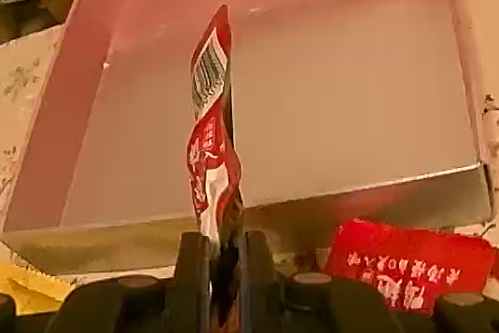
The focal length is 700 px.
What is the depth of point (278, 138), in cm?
37.1
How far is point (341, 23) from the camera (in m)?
0.41
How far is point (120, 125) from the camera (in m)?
0.43
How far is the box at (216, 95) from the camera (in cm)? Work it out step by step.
Actual size ≈ 25.4 cm
Edge pixels: (31, 125), (469, 56)
Apparent size = √((469 − 31)² + (125 − 56)²) = 443 px
Depth = focal length × actual size / apparent size = 700 × 25.4 / 443 = 40.1 cm
